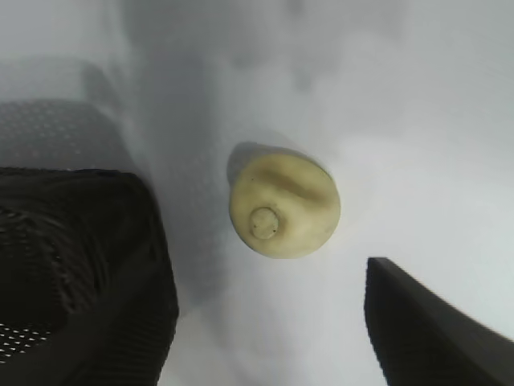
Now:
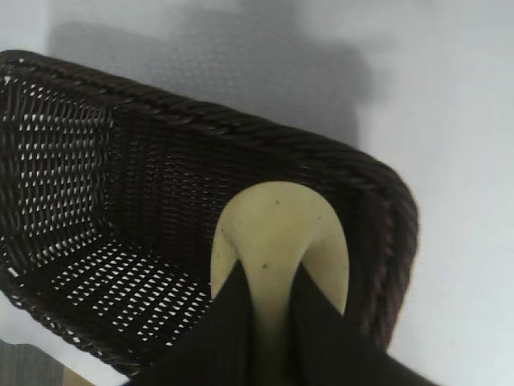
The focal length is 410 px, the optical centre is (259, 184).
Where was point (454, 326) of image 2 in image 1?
[265, 298]
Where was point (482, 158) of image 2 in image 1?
[221, 134]
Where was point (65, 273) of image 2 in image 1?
out of view
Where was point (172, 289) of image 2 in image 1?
out of view
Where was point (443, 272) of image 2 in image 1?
[236, 251]
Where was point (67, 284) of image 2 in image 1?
out of view
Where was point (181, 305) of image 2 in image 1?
out of view
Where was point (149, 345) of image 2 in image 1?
out of view
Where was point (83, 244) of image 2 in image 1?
out of view
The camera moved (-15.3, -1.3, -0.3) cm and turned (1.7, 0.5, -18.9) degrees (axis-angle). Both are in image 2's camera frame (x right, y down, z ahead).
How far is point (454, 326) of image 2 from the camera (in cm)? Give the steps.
In image 1: (265, 298)
Lens distortion: small
Corrected for the turn = (265, 298) rotated by (-1.7, -0.5, 18.9) degrees = (222, 306)
Parallax in x = 222 - 454 = -232 px
Pixels from centre = 222 - 259 = -37 px
Depth = (focal length * move right - pixels from centre * move ahead) / parallax = (410 * (-15.3) - (-37) * (-0.3)) / (-232) = (-6273 - 11.1) / (-232) = -6284.1 / (-232) = 27.1 cm
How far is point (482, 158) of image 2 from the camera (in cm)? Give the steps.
In image 1: (221, 134)
Lens distortion: small
Corrected for the turn = (221, 134) rotated by (-1.7, -0.5, 18.9) degrees = (234, 136)
Parallax in x = 234 - 482 = -248 px
Pixels from centre = 234 - 259 = -25 px
Depth = (focal length * move right - pixels from centre * move ahead) / parallax = (410 * (-15.3) - (-25) * (-0.3)) / (-248) = (-6273 - 7.5) / (-248) = -6280.5 / (-248) = 25.3 cm
